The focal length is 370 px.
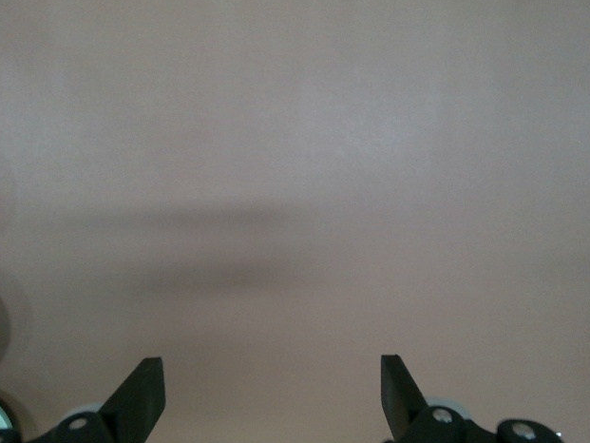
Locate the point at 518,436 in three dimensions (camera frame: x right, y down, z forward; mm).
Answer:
(57, 55, 92)

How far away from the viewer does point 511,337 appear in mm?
569

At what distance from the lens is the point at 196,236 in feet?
1.808

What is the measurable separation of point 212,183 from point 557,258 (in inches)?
20.75

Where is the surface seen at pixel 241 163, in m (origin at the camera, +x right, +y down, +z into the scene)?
(-0.078, -0.084, 0.538)

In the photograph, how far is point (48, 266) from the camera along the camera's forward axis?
1.877 feet

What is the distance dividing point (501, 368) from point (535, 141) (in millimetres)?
355

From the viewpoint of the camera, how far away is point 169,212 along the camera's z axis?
1.787 feet

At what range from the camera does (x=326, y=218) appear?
21.48 inches

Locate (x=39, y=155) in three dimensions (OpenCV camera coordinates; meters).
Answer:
(-0.367, -0.095, 0.527)

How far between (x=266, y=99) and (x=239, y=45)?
3.15 inches

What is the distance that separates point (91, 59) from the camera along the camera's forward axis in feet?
1.660

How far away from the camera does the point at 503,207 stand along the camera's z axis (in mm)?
536

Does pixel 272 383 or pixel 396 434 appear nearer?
pixel 396 434

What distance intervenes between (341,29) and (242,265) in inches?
14.25

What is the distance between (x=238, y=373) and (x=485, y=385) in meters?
0.397

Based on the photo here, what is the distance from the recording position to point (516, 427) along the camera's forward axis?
0.316 feet

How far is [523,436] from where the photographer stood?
0.300 ft

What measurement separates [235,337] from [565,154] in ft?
1.838

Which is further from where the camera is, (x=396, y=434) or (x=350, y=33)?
(x=350, y=33)
